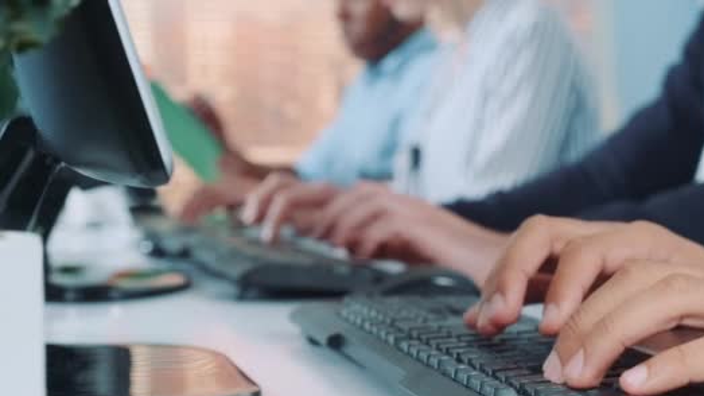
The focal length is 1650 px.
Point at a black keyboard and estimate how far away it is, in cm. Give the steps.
Position in the image: (257, 260)
Edges: (139, 225), (376, 284)
Apparent size = √((376 − 139)² + (284 − 225)²) = 244 px
Physical size ≈ 27.2 cm
Distance from the camera = focal length × physical size ÷ apparent size = 1650 × 27.2 ÷ 244 = 183.9 cm
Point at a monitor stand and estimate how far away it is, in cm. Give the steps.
Position in the image: (140, 391)
Edges: (49, 393), (259, 388)
Apparent size = √((259 − 49)² + (393 − 388)²) = 210 px
Physical size ≈ 14.8 cm
Distance from the camera = focal length × physical size ÷ apparent size = 1650 × 14.8 ÷ 210 = 116.3 cm
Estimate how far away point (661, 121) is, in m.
2.462
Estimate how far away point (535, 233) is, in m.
1.292
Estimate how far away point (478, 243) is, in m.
1.883
